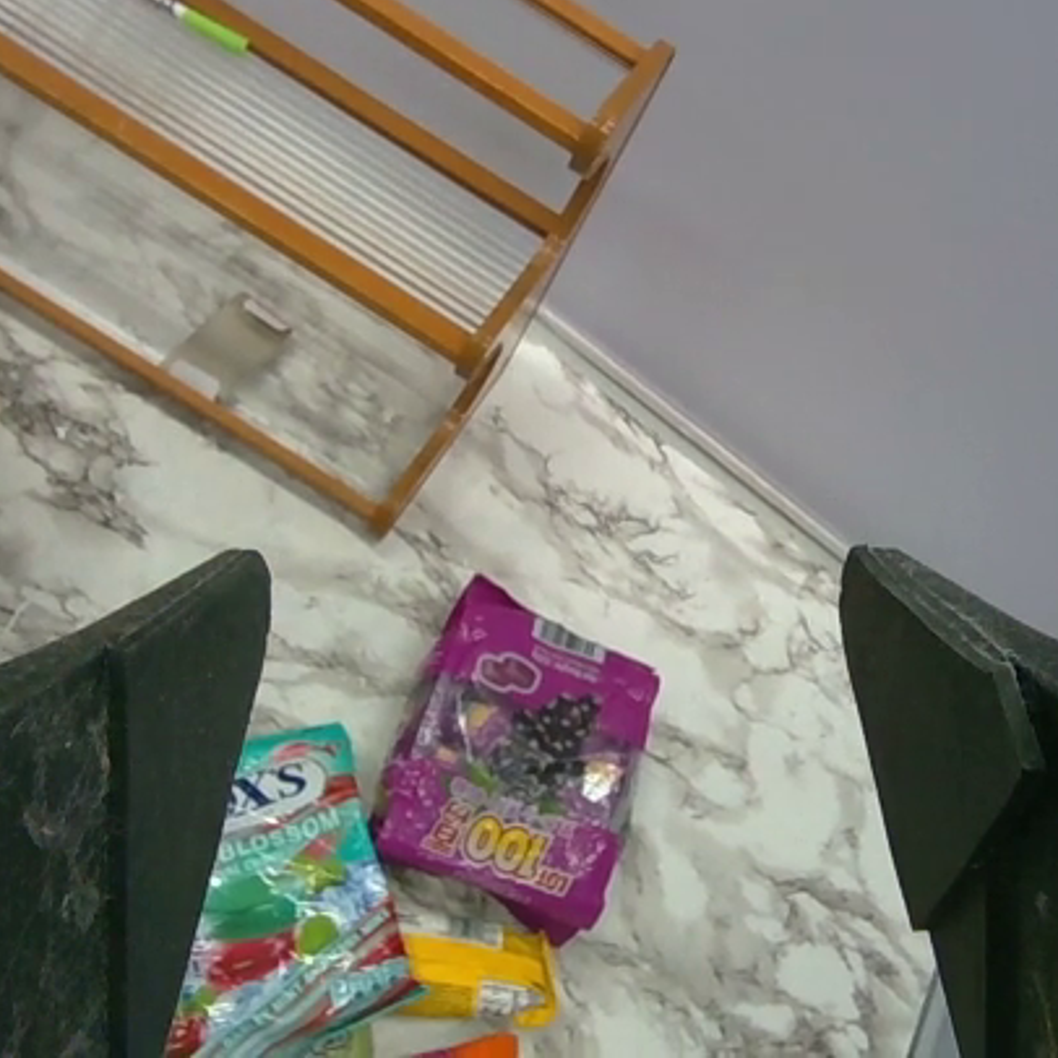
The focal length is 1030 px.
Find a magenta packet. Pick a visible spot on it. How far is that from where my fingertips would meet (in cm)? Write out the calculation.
Where the fingertips would meet: pixel (554, 563), depth ~ 14.9 cm
Magenta packet: pixel (512, 764), depth ~ 56.1 cm
Forward = object depth - fingertip depth = 56.1 - 14.9 = 41.2 cm
Right of the fingertips ~ -4.2 cm
Down from the fingertips ~ 16.1 cm
Straight-line distance = sqrt(forward**2 + right**2 + down**2) = sqrt(41.2**2 + (-4.2)**2 + 16.1**2) = 44.4 cm
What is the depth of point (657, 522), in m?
0.763
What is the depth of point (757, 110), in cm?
65.2
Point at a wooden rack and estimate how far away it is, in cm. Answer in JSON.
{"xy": [426, 256], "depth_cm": 62.0}
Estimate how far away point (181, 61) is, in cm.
61.9
